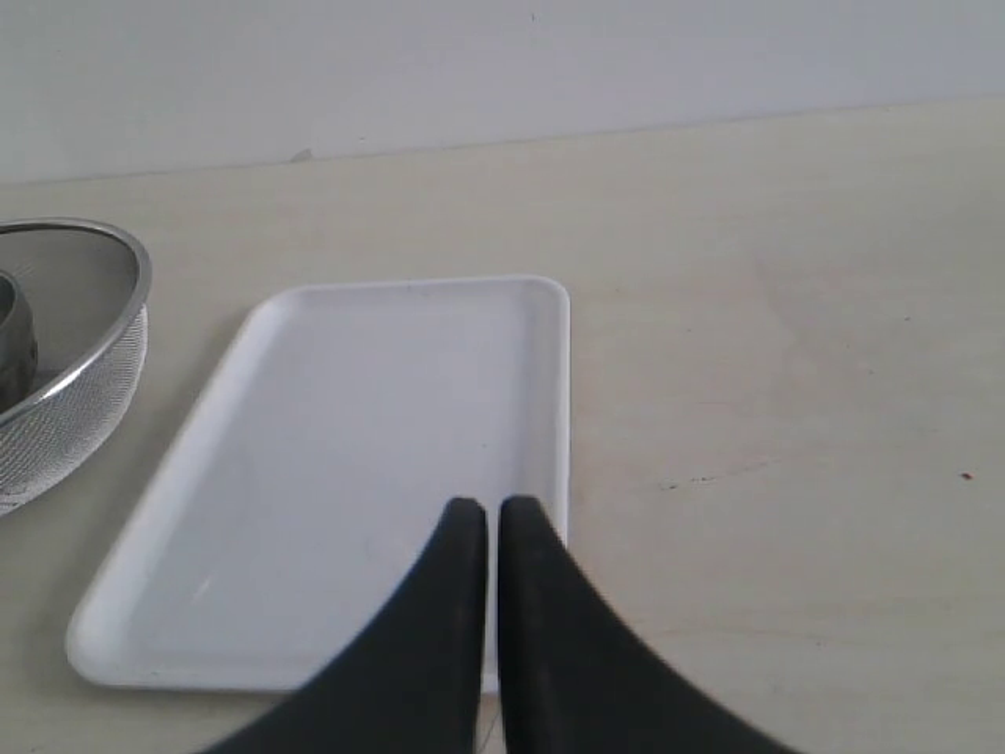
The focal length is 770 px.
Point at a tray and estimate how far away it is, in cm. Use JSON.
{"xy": [360, 454], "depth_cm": 36.7}
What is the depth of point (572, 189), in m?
0.551
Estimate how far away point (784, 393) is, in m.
0.372
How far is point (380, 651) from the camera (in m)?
0.075
